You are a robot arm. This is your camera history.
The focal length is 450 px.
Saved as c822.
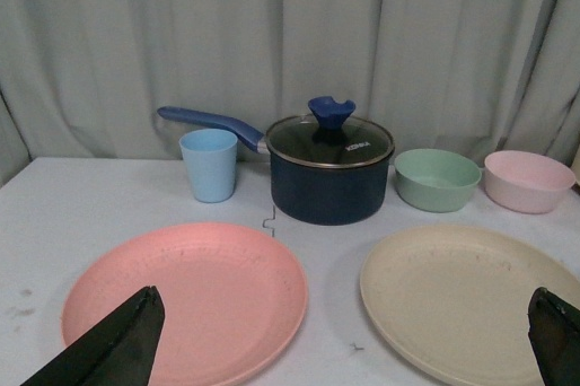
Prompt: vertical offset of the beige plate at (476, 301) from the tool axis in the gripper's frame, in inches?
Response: Down: 9.8 in.

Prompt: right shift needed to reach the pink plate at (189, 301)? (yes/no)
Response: No.

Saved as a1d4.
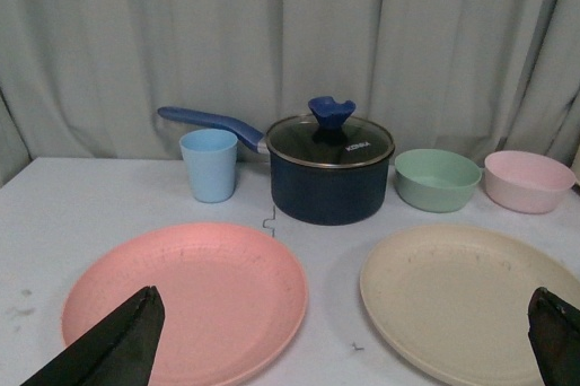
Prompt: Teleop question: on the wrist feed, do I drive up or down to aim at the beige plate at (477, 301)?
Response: Down.

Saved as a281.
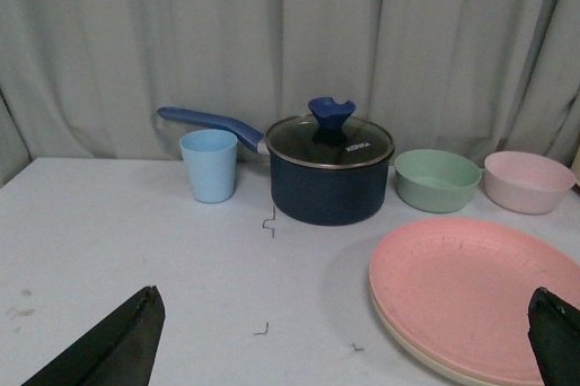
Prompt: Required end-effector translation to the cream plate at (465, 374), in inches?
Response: Right: 4.9 in, down: 9.0 in, forward: 6.3 in.

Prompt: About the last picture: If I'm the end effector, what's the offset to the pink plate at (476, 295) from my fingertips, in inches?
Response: Right: 7.0 in, down: 9.8 in, forward: 10.7 in.

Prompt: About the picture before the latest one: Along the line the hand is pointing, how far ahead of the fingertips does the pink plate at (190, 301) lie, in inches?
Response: Roughly 10.3 in.

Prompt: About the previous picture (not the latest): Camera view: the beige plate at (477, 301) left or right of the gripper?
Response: Right.

